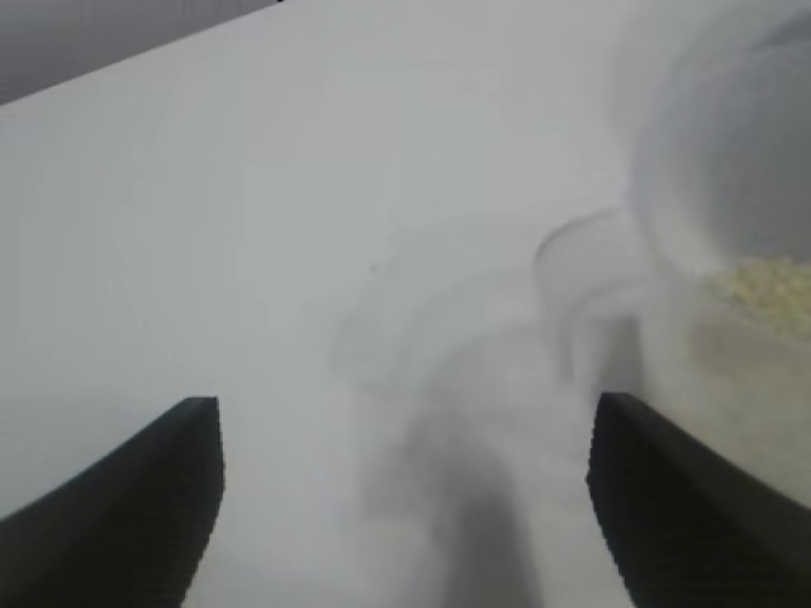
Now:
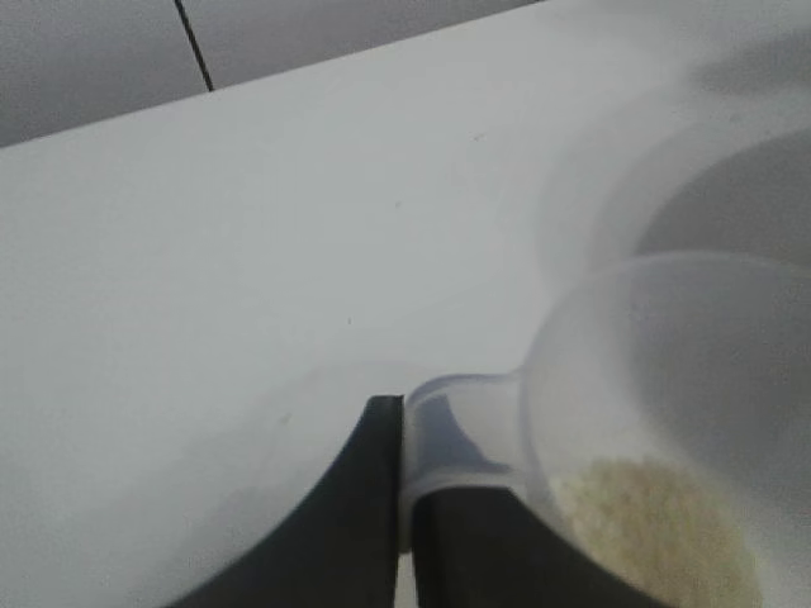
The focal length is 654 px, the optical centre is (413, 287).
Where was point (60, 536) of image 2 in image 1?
[193, 370]
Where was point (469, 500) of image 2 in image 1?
on the gripper
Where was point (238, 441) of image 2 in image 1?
[337, 291]
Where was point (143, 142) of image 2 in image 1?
[227, 45]
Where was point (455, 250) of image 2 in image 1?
[529, 117]
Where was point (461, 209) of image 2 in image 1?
[534, 79]
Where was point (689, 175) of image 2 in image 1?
[770, 26]
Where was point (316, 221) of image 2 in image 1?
[393, 102]
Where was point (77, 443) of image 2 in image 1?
[199, 300]
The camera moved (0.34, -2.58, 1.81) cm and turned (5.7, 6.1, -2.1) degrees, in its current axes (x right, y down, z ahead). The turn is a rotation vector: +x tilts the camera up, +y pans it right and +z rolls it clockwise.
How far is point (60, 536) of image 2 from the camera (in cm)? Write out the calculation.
Same point in image 1: (193, 370)
Lens distortion: small
Without the rotation = (193, 370) rotated by (-5.7, -6.1, 2.1) degrees = (103, 432)
Disparity in y = 432 - 536 = -104 px
Pixels from centre = 432 - 287 = 145 px
Depth = (focal length * move down - pixels from centre * move ahead) / disparity = (654 * (-2.58) - 145 * 1.81) / (-104) = (-1687.32 - 262.45) / (-104) = -1949.77 / (-104) = 18.7 cm
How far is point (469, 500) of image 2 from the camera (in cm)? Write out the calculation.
Same point in image 1: it moves with the camera, so can't triangulate
Estimated depth: about 8.3 cm
